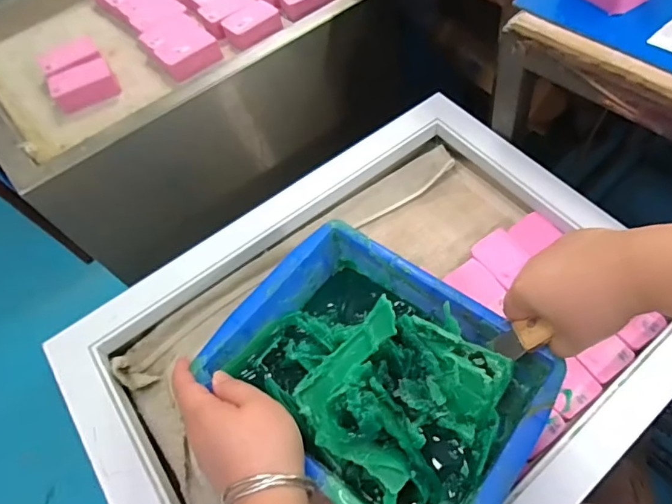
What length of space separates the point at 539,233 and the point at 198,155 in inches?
17.95

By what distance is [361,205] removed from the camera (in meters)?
0.565

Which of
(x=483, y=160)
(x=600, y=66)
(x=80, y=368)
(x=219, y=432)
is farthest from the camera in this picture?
(x=483, y=160)

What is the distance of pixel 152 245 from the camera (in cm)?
68.3

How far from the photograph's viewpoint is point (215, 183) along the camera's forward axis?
27.68 inches

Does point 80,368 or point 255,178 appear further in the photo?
point 255,178

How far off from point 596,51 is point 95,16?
71.2 cm

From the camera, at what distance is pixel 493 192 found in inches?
21.36

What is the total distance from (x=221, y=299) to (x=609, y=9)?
1.535ft

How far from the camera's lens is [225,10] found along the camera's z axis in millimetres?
674

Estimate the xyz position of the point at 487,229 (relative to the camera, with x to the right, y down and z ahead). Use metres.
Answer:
(0.170, -0.026, 0.516)

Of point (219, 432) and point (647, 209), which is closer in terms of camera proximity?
point (219, 432)

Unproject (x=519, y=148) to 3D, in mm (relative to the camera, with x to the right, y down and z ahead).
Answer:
(211, -119, 521)

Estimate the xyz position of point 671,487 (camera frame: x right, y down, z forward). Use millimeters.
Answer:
(568, 400, 752)

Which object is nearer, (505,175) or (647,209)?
(505,175)

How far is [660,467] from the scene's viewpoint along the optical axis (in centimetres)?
76.8

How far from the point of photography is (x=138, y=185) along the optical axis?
646 millimetres

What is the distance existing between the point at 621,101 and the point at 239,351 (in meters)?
0.392

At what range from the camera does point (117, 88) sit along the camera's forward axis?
2.164 ft

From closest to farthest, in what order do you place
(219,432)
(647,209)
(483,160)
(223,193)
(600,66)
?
(219,432)
(600,66)
(483,160)
(223,193)
(647,209)

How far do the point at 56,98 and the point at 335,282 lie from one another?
433 mm

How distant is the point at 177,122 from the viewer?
0.641 meters

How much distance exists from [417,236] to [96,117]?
43.5cm
